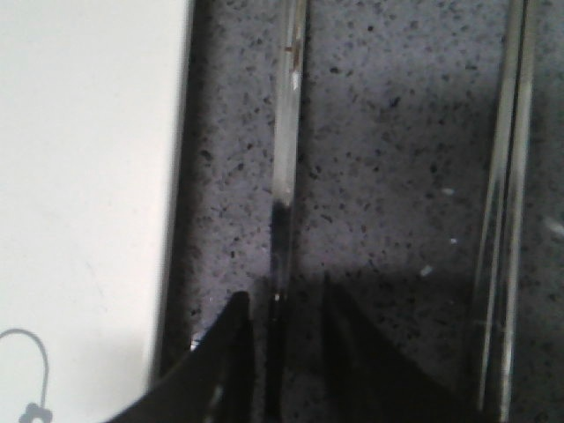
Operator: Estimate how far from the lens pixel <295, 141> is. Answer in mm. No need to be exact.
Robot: 136 mm
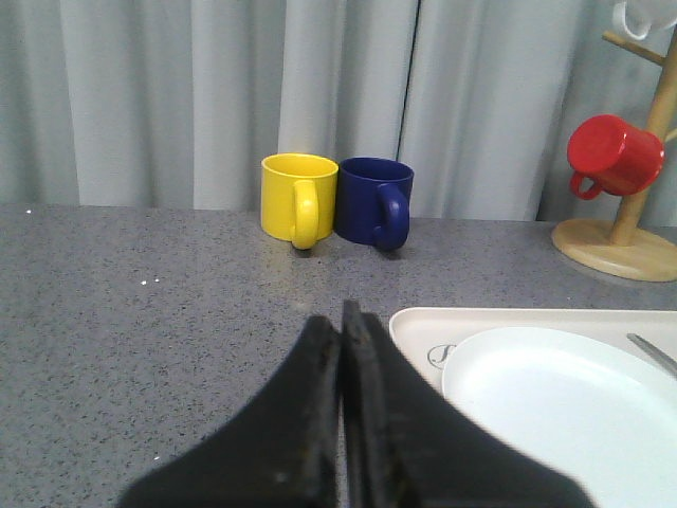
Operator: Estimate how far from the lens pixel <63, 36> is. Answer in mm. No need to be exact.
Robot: 571 mm
